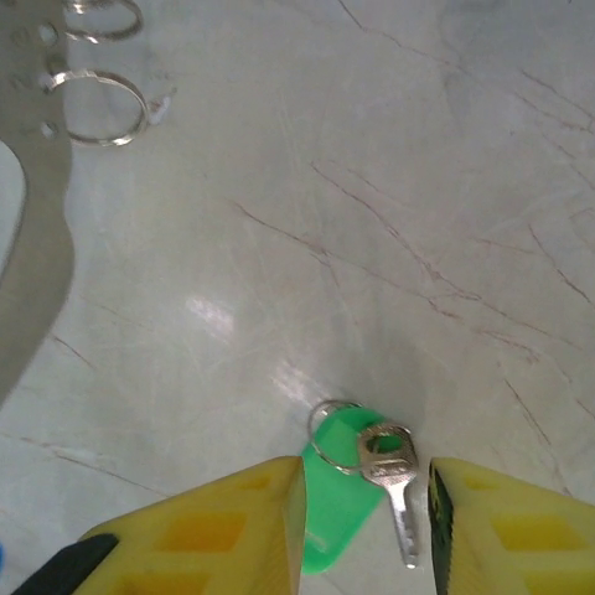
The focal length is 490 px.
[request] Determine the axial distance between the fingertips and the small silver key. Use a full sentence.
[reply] To be level with the small silver key, the gripper must still advance 13 millimetres.
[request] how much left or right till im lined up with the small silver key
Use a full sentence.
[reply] The lateral shift required before the jaws line up with the small silver key is 6 millimetres to the right.
